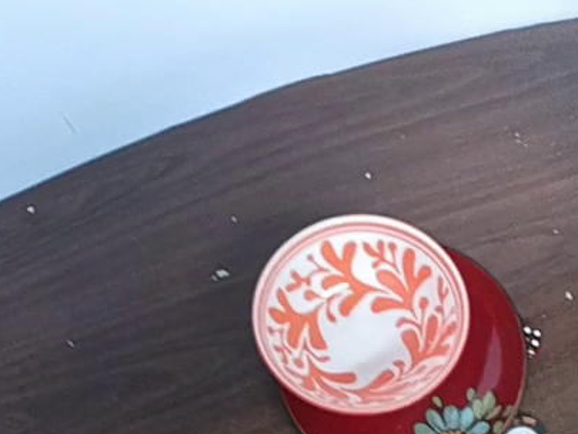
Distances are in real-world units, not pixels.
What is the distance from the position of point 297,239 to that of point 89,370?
181mm

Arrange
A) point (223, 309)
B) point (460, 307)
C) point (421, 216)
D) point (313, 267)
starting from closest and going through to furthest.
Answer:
1. point (460, 307)
2. point (313, 267)
3. point (223, 309)
4. point (421, 216)

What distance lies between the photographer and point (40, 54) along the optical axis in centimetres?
35.2

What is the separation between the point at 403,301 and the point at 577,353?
0.13 meters

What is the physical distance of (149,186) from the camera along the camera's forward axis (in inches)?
16.00

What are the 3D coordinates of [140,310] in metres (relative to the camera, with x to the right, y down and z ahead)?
(-0.109, 0.068, 0.336)

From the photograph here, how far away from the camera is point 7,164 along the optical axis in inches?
16.35

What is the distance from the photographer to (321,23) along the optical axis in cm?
42.7

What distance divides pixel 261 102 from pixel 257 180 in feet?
0.32

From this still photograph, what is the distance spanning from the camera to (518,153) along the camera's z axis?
37.8 cm

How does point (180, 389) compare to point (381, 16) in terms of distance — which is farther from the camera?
point (381, 16)

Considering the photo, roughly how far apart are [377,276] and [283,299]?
6.2cm

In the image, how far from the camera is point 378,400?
0.23 m

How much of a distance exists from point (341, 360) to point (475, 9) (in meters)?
0.39

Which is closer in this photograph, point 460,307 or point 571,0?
point 460,307

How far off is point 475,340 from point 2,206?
0.44m

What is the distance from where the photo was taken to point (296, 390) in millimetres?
223

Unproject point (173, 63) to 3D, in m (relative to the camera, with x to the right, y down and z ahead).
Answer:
(-0.101, -0.139, 0.409)

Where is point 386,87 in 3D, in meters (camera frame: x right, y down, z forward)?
(0.093, -0.123, 0.441)

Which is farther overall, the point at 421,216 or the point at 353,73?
the point at 353,73

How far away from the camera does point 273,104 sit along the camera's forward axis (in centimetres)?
44.5

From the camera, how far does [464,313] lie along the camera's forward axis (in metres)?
0.23

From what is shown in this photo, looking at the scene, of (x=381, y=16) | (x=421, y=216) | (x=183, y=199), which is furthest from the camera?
(x=381, y=16)
